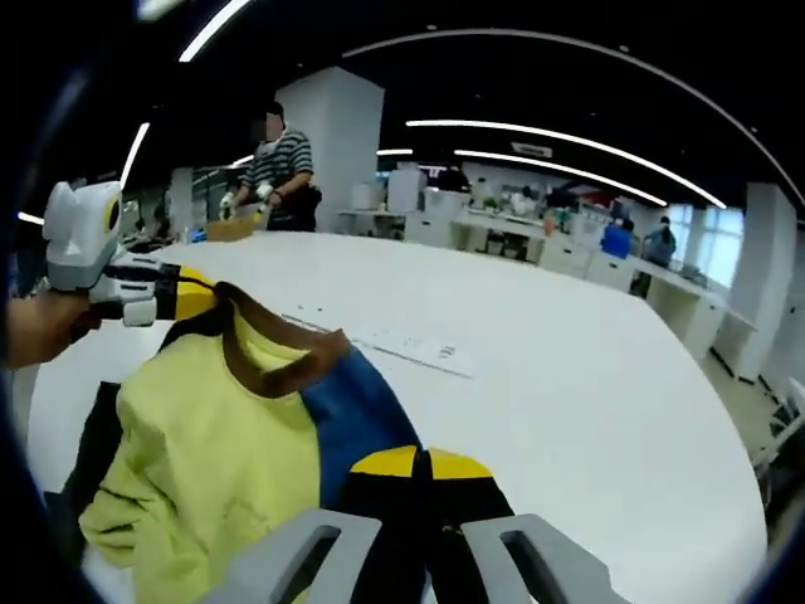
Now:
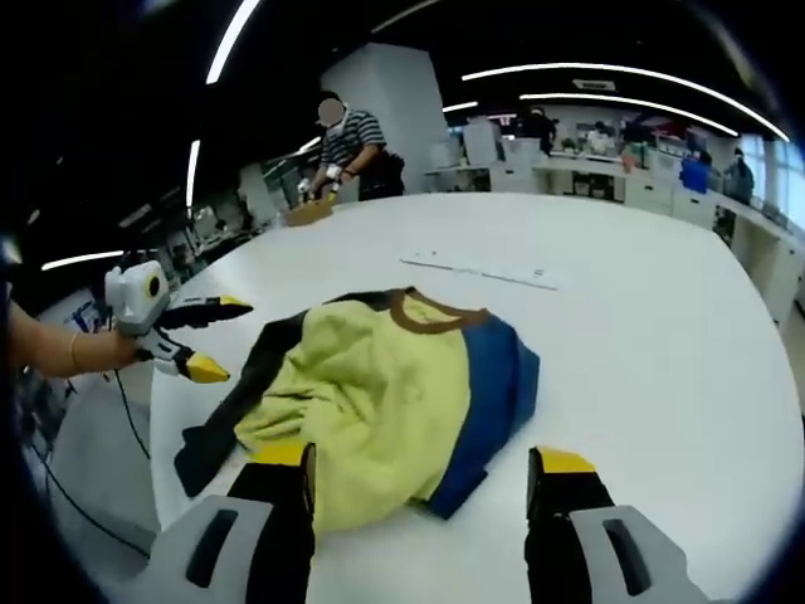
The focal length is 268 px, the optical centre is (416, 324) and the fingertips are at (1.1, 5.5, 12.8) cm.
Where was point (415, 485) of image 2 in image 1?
out of view
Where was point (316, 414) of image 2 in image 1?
[146, 544]
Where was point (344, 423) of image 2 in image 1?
[179, 570]
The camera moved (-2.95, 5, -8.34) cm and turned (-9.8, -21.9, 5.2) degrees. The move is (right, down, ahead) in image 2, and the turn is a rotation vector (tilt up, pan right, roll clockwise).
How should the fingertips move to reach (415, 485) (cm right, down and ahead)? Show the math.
Match in image 1: out of view, so can't triangulate
Depth: about 14.0 cm
Right of the camera: about -0.1 cm
Down from the camera: about 9.6 cm
Offset = (right, down, depth) - fingertips = (-0.1, 9.6, 14.0) - (1.1, 5.5, 12.8) = (-1.2, 4.1, 1.2) cm
Would the fingertips close on that exact spot? no
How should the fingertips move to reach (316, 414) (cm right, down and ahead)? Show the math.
Match in image 1: (146, 544)
Lens distortion: too large to triangulate
Depth: about 20.3 cm
Right of the camera: about -8.4 cm
Down from the camera: about 7.5 cm
Offset = (right, down, depth) - fingertips = (-8.4, 7.5, 20.3) - (1.1, 5.5, 12.8) = (-9.5, 2.0, 7.5) cm
Would the fingertips close on that exact spot? no
